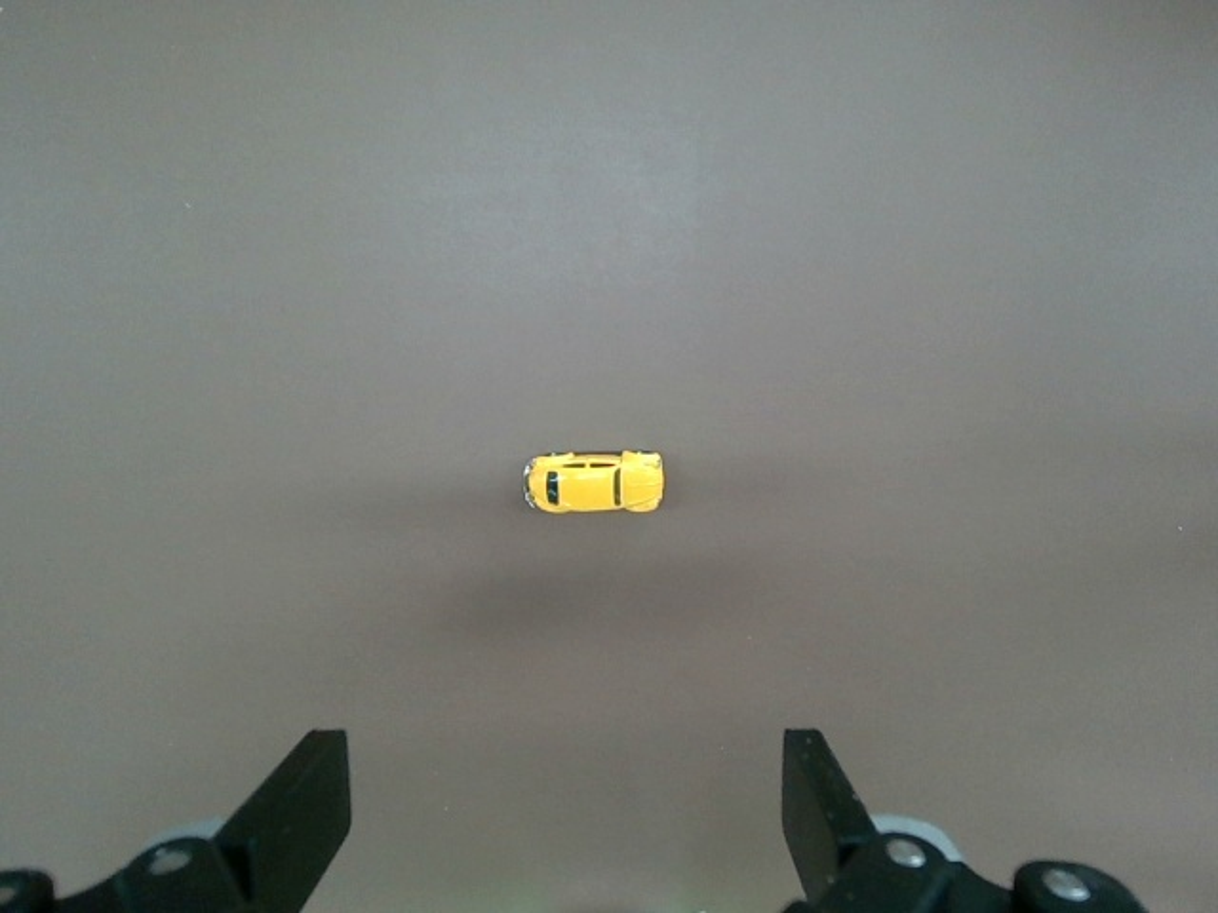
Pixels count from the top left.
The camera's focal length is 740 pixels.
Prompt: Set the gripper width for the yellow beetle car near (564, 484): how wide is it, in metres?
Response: 0.044 m.

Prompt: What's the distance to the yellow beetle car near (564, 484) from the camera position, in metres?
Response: 0.560 m.

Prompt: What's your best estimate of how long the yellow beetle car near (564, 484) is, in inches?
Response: 4.2 in.

